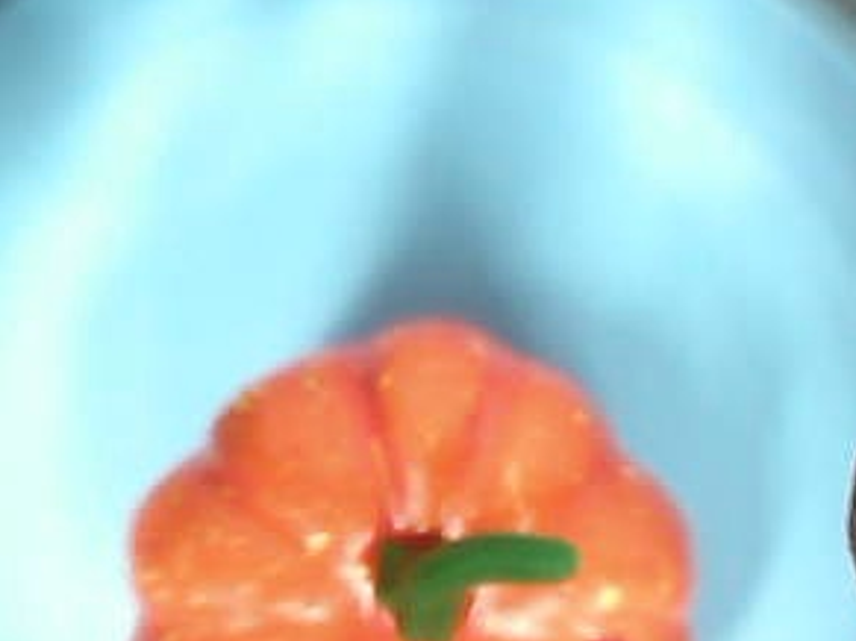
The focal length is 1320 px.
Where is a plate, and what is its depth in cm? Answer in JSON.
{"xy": [301, 101], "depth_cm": 23.0}
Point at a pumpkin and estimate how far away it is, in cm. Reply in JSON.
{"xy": [413, 577], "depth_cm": 15.7}
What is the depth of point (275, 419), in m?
0.17
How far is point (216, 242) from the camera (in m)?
0.23
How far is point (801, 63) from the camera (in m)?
0.21
